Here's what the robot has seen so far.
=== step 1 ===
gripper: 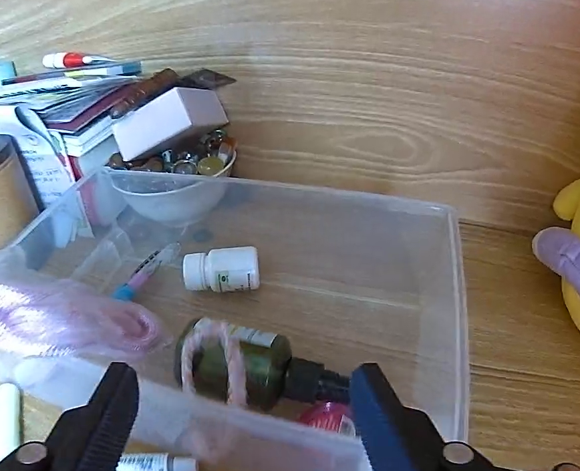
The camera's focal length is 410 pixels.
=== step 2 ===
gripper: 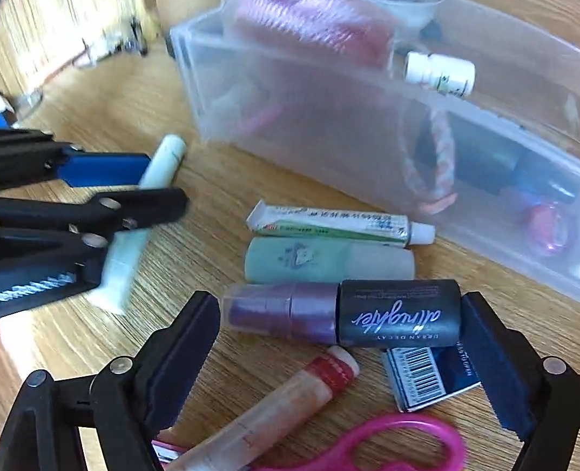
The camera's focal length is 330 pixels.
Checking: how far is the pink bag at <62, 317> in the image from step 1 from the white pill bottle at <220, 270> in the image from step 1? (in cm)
13.0 cm
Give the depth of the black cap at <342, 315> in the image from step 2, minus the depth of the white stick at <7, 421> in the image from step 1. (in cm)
-8.3 cm
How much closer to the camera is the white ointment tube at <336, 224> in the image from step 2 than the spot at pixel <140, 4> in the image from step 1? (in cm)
17.2 cm
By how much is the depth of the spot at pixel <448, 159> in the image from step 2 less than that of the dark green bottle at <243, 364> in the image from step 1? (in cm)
7.0 cm
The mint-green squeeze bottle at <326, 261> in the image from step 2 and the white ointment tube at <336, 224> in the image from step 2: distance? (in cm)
1.9 cm
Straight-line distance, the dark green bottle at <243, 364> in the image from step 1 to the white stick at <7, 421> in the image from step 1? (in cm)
16.1 cm
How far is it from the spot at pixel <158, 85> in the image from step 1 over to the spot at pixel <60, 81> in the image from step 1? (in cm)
7.9 cm
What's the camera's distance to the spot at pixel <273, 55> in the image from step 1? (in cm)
32.0 cm
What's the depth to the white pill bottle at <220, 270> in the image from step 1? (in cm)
26.5 cm
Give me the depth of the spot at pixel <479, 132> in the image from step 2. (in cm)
9.4 cm
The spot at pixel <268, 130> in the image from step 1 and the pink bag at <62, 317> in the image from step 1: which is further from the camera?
the spot at pixel <268, 130> in the image from step 1
